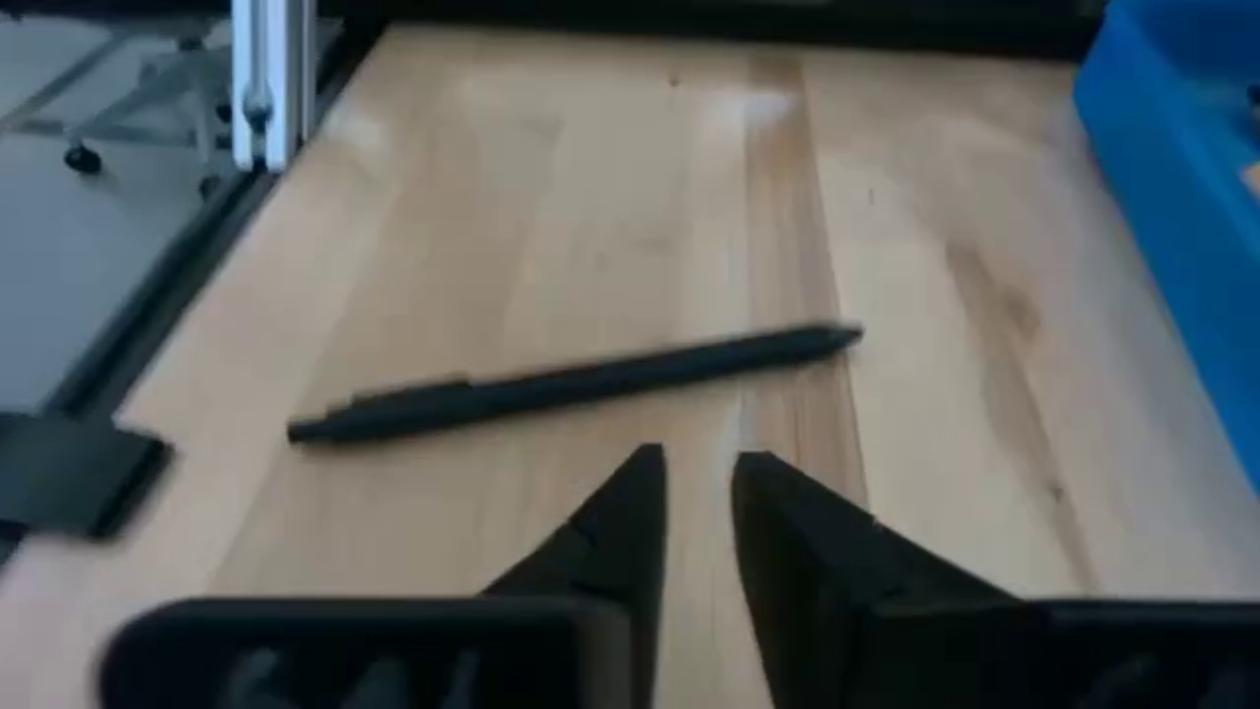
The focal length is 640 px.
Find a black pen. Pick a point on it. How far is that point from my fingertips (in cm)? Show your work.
Where the fingertips would meet: at (695, 468), depth ~ 10.9 cm
Black pen: at (453, 402), depth ~ 15.3 cm
Ahead = object depth - fingertip depth = 15.3 - 10.9 = 4.4 cm
Right of the fingertips ~ -5.4 cm
Down from the fingertips ~ -0.8 cm
Distance = sqrt(ahead**2 + right**2 + down**2) = sqrt(4.4**2 + (-5.4)**2 + (-0.8)**2) = 7.0 cm
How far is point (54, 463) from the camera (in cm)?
13.9
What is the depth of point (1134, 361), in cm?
17.2
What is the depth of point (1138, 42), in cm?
20.5
